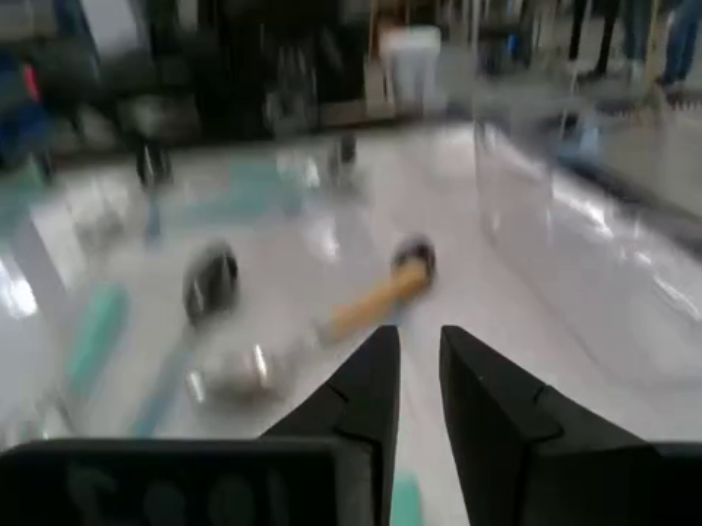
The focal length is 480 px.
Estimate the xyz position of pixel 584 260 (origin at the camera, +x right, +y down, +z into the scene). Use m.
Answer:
(0.189, -0.002, 0.373)

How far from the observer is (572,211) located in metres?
0.45

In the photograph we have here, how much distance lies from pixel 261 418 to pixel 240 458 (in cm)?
25.1

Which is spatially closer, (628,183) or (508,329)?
(508,329)

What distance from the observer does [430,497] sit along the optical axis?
0.719 ft

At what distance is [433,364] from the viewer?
292 millimetres

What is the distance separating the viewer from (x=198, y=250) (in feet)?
1.48

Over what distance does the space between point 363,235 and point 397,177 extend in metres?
0.14

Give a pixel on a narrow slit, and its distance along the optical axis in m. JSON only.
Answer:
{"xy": [417, 351], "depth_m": 0.304}

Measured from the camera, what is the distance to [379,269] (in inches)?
15.48

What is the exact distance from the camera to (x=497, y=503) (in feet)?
0.22

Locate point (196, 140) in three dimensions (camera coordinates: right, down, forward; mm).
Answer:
(-225, -179, 704)

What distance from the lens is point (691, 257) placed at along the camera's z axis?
14.23 inches

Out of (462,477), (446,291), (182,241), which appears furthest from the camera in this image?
(182,241)

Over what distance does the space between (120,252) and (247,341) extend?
209mm

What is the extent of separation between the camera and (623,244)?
0.39 m

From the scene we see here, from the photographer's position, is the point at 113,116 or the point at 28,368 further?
the point at 113,116

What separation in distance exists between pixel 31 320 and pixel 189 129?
41.5 centimetres
